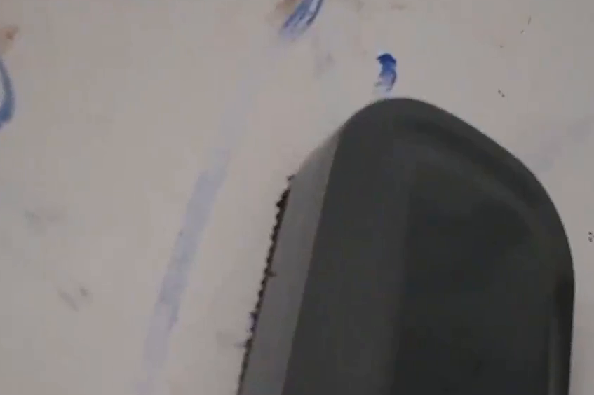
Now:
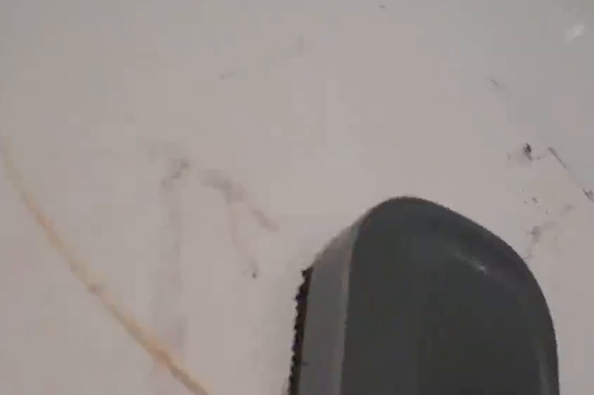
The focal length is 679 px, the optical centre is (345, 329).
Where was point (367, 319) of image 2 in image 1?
moved
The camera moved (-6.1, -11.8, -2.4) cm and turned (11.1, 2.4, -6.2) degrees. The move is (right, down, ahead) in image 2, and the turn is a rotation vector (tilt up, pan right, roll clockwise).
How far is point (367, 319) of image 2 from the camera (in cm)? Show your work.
In image 1: it moved, so can't triangulate
Depth ≈ 11.6 cm
